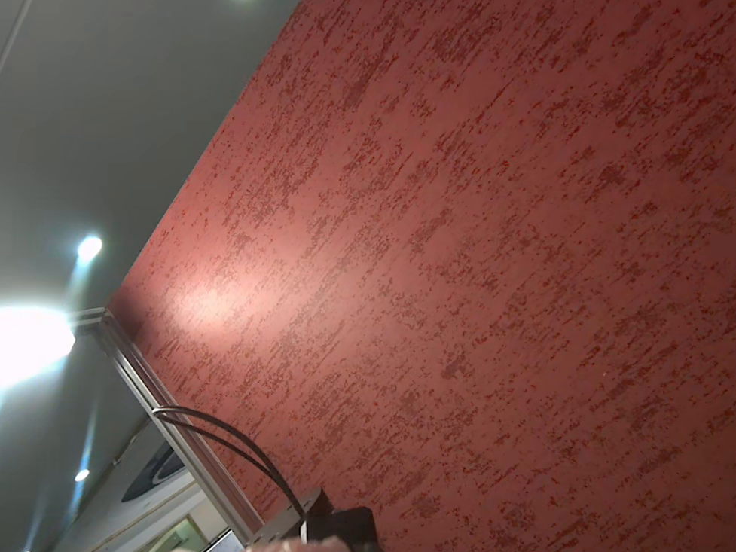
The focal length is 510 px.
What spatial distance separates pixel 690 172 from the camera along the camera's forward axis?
56.5 centimetres

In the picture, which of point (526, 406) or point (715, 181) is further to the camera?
point (526, 406)

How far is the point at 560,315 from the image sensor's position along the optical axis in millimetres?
618

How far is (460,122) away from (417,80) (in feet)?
0.25

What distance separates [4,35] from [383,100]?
1.54m

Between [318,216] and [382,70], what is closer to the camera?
[382,70]

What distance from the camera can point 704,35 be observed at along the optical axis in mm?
555

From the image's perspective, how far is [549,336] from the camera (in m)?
0.62

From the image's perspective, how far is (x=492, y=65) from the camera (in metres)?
0.63

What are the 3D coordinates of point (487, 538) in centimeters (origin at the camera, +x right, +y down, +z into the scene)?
(15.5, 32.1, 66.6)

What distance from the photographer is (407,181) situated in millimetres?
674

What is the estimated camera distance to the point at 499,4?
2.041 feet

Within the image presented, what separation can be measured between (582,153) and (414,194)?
20.1 cm

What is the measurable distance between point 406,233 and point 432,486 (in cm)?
32.2

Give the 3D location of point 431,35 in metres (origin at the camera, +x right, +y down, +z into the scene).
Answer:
(0.078, -0.282, 0.652)

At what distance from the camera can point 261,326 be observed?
77.0cm

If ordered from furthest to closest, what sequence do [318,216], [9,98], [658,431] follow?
[9,98]
[318,216]
[658,431]

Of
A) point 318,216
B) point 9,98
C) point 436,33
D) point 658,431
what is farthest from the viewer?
point 9,98

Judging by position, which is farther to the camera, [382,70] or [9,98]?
[9,98]

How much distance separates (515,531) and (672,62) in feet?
1.78

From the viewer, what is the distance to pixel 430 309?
2.209 ft

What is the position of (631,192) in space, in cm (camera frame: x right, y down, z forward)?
(29.3, -8.6, 58.6)

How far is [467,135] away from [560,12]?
0.16m
